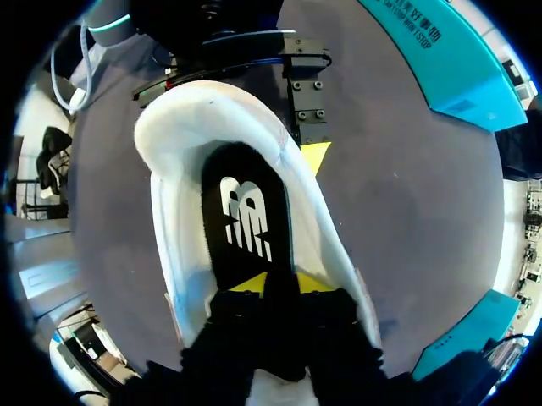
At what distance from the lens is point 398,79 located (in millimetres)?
151

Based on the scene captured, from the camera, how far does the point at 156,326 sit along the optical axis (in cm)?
15.9

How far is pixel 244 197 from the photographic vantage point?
0.11 meters

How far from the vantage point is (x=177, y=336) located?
15.8 centimetres

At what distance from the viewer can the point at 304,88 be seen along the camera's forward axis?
9.4cm

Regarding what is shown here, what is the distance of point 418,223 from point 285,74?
19.7cm

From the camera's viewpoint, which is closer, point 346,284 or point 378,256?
point 346,284

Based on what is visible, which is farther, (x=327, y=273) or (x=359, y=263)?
(x=359, y=263)

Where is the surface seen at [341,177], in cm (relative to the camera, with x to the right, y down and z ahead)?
(5.4, -2.8, 15.5)

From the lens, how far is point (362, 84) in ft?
0.50

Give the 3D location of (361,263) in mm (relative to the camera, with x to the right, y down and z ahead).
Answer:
(78, 55, 159)

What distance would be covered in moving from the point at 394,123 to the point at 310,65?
0.13m

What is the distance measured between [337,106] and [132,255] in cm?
28.7

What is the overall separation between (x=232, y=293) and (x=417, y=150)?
0.23 m

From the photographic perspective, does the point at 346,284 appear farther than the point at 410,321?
No

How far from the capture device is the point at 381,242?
0.521 ft

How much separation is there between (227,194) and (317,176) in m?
0.08

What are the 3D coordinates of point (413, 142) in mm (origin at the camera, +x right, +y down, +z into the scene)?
(151, -76, 155)

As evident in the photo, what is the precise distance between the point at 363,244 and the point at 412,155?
4.61 inches

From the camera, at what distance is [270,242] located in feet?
0.38

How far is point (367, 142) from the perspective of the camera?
154 mm
